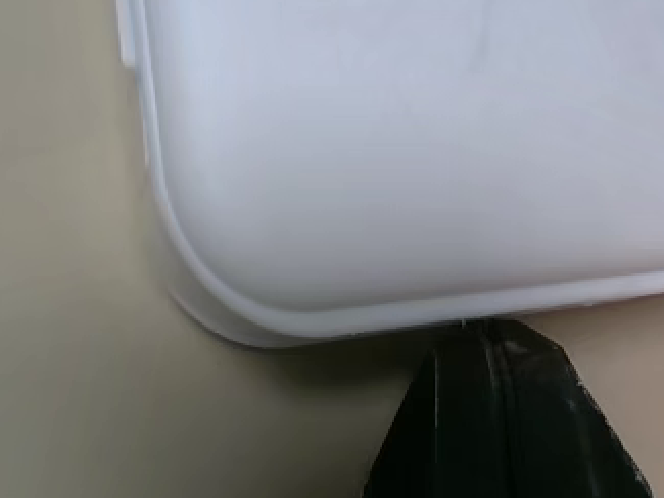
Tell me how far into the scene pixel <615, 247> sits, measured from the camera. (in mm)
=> 110 mm
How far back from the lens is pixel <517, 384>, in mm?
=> 96 mm
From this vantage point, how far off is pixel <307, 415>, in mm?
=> 118 mm
